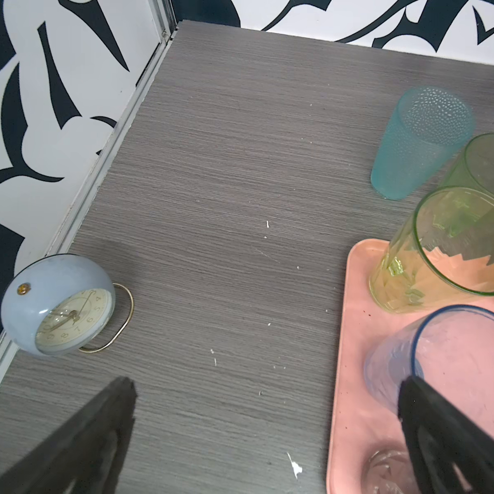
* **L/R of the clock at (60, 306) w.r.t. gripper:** left
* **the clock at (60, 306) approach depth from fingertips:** 13.5 centimetres
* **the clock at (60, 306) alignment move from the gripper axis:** left 18.0 centimetres; down 7.4 centimetres
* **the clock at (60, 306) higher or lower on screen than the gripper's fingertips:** higher
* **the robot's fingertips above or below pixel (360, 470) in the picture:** above
